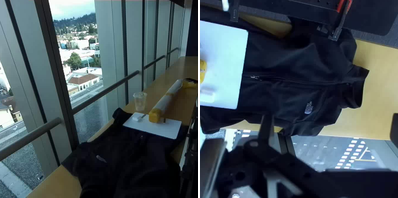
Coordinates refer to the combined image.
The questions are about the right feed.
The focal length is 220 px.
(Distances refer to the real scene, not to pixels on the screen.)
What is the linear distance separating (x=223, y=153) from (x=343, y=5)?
526mm

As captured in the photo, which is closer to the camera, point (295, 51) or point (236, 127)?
point (295, 51)

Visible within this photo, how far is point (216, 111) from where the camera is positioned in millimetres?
779

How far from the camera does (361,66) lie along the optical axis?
816mm

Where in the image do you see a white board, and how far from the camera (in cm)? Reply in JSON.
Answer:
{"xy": [226, 66], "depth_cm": 69.4}

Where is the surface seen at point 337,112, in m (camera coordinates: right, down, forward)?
(0.146, 0.051, 0.834)

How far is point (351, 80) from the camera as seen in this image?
78.8cm

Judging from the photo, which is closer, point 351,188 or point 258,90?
point 351,188

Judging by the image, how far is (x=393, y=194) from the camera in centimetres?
8.4

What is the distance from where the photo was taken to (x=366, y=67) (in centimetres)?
82.1

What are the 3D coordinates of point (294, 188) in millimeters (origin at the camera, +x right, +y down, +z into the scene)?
(-2, 34, 83)

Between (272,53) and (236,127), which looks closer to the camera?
(272,53)

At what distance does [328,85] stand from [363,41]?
19.5cm

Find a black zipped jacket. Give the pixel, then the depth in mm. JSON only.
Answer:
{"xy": [286, 90], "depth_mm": 793}

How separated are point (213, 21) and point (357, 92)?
542 mm

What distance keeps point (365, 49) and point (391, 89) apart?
0.236m

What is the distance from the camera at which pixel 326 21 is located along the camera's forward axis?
0.573 m

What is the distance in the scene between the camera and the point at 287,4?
0.549m

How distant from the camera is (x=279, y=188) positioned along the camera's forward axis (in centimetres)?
10.1
